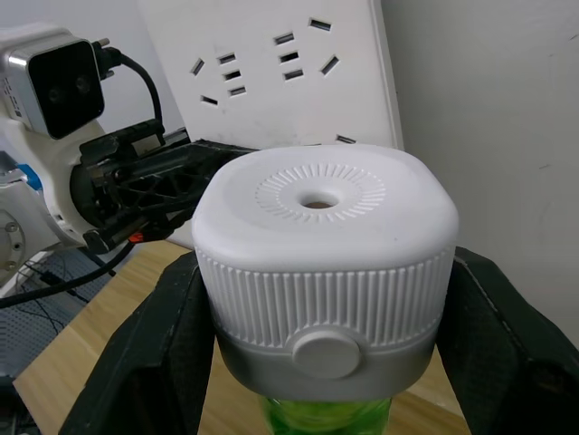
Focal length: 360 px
Are the camera and the mosquito repellent heater at (x=325, y=258) separated by more than 5 centimetres? -> yes
How far off is the spot at (x=479, y=48) from whoever took this picture? -> 15.6 centimetres
Tell me the distance from the viewpoint to the spot at (x=300, y=247). -> 6.2 centimetres
